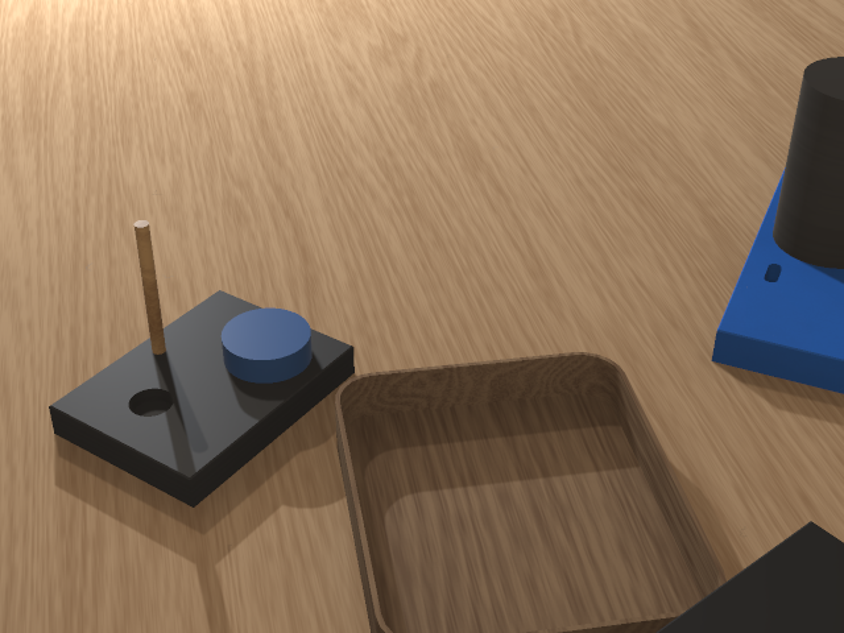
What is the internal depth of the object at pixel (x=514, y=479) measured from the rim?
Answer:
1.7 cm
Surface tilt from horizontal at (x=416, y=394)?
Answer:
90°
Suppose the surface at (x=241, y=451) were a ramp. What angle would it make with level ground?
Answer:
90°
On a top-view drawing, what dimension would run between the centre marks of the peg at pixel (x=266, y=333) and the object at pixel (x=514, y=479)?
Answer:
10.5 cm
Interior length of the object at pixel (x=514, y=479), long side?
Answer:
11.3 cm
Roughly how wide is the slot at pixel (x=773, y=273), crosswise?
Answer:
0.5 cm
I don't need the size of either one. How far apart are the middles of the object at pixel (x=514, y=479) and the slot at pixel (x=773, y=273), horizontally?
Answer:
15.9 cm
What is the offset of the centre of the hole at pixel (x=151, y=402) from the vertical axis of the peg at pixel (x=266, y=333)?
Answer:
4.4 cm
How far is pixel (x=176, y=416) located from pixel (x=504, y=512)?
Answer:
10.9 cm
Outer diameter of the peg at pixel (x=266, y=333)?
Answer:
3.0 cm
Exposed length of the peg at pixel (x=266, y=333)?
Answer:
1.0 cm
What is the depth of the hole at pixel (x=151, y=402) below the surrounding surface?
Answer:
0.5 cm
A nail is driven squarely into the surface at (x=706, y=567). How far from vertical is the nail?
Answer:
90°
